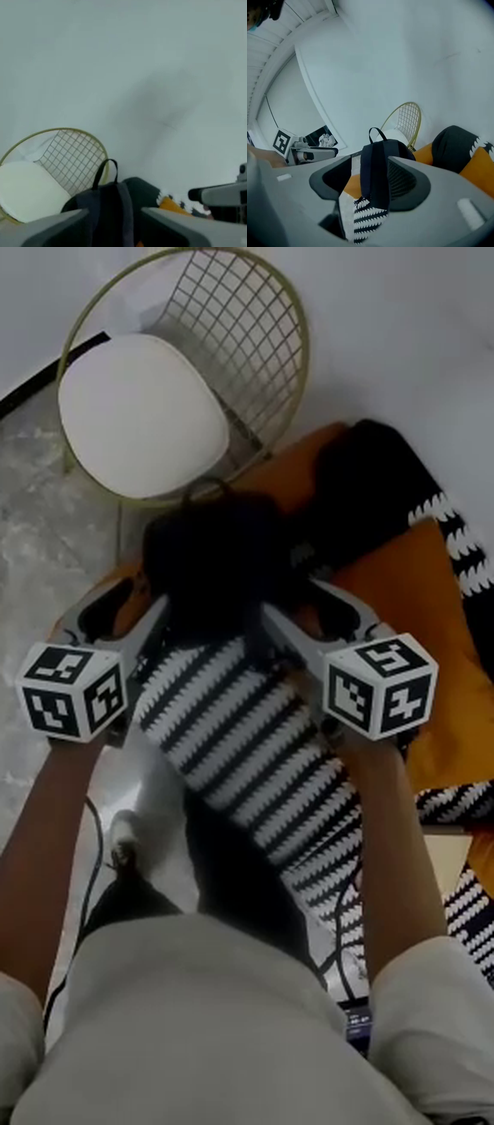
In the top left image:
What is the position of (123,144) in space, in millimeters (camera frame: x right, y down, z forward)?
(1, 109, 635)

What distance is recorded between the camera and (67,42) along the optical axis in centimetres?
79.7

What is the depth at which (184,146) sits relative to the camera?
0.571 meters

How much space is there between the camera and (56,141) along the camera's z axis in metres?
0.720

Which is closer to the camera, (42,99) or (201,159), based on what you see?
(201,159)

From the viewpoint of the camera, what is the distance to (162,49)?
66.4 cm

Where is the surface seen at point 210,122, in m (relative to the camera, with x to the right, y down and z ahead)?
(0.439, -0.021, 0.559)

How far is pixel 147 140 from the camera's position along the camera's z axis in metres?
0.614

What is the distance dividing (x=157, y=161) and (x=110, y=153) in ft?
0.821

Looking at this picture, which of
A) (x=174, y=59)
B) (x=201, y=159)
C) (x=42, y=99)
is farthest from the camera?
(x=42, y=99)

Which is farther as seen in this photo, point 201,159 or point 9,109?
point 9,109

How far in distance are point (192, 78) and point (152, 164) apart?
0.497 metres

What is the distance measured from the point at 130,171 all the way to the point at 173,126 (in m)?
0.323

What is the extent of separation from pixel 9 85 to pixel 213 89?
1296 millimetres

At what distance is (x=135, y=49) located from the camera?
696mm

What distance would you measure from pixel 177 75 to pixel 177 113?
205 mm

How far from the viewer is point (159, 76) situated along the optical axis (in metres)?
0.650

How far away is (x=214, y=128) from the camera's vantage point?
21.68 inches

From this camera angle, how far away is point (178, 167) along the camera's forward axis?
0.560 m

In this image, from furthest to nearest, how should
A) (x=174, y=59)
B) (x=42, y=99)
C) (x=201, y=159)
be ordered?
(x=42, y=99), (x=174, y=59), (x=201, y=159)

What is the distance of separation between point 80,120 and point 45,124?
28.3cm

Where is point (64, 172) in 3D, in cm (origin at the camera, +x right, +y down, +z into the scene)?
(-36.2, 28.9, 63.7)
